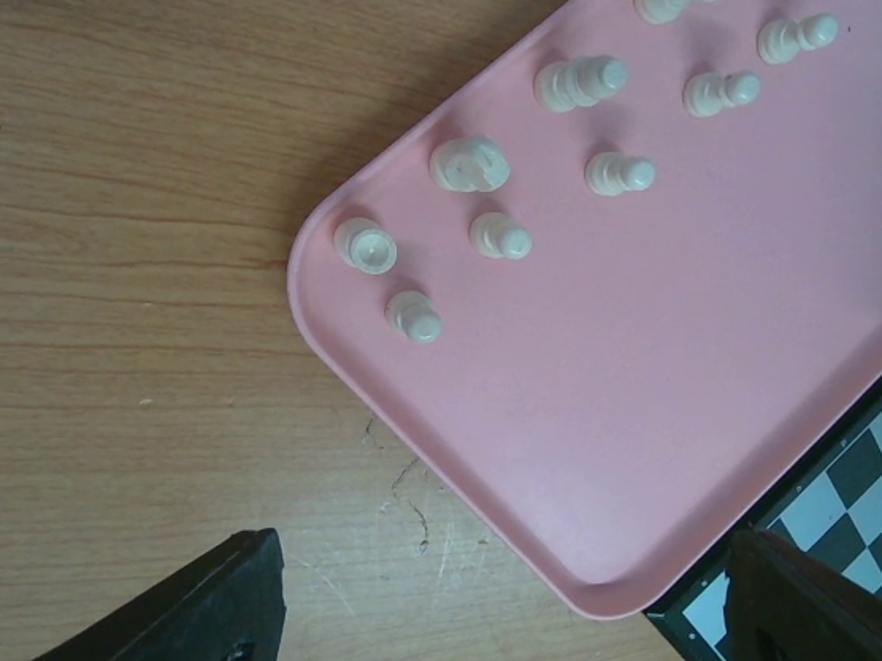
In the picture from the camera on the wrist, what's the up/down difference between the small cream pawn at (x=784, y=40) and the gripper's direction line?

Up by 79 millimetres.

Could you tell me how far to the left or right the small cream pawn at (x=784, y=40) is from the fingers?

Right by 106 millimetres.

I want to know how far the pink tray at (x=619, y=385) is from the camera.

256 millimetres.

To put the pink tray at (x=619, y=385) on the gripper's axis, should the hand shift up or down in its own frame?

Down.

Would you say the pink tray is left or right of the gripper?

Right.

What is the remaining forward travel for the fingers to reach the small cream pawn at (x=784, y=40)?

190 millimetres.

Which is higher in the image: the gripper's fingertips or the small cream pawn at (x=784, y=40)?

The small cream pawn at (x=784, y=40).

